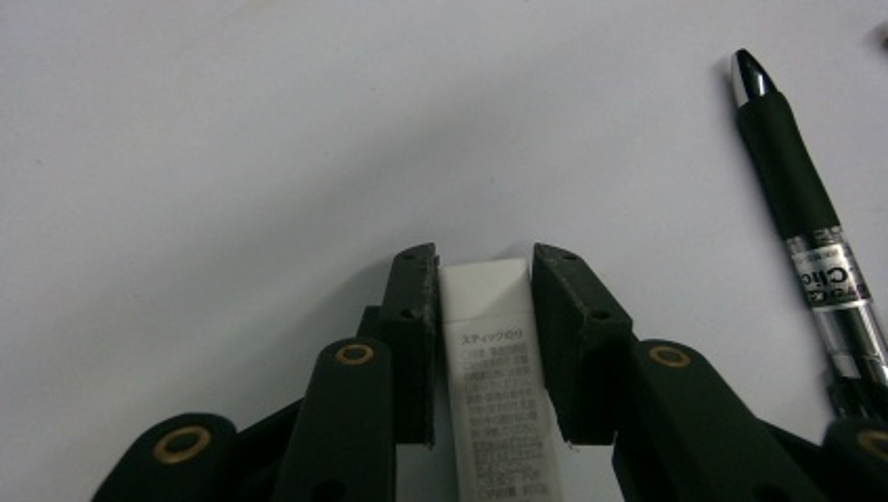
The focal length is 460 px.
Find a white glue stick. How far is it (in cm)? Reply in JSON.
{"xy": [493, 367], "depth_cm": 8.7}
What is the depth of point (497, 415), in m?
0.084
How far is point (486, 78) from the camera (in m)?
0.130
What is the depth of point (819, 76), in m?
0.135
